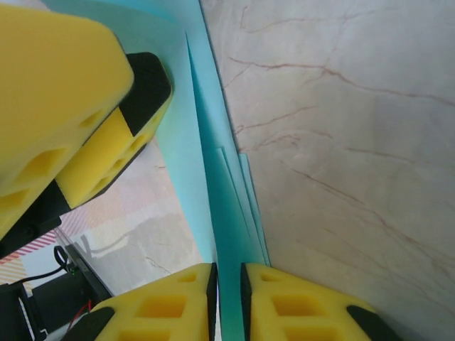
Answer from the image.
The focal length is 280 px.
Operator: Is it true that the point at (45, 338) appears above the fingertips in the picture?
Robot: No
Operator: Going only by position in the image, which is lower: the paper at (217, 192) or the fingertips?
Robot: The fingertips
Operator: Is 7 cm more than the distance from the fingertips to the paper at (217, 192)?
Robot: Yes
